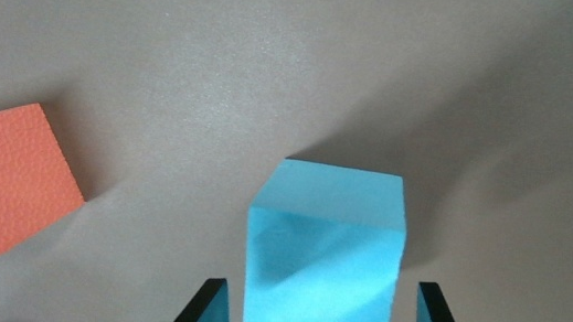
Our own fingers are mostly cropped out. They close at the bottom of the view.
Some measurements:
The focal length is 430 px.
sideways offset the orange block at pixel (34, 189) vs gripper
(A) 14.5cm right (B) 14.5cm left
B
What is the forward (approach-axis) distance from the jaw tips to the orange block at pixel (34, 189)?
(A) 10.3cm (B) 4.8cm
B
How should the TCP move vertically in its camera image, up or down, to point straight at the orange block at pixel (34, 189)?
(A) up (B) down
A
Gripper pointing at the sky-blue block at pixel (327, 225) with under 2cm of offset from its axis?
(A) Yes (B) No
B
